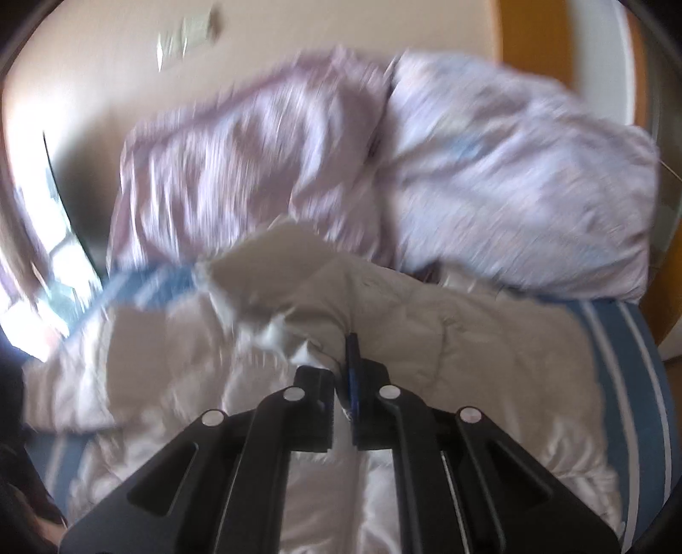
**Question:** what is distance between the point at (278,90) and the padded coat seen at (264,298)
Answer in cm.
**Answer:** I'd say 35.0 centimetres.

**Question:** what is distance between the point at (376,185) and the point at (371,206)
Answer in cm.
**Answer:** I'd say 4.1 centimetres.

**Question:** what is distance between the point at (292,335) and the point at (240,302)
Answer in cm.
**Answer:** I'd say 3.3 centimetres.

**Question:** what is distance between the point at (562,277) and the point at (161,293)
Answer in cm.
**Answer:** I'd say 68.2 centimetres.

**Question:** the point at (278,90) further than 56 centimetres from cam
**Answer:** no

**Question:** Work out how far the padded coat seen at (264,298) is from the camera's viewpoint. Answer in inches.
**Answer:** The padded coat seen at (264,298) sits about 4.9 inches away.

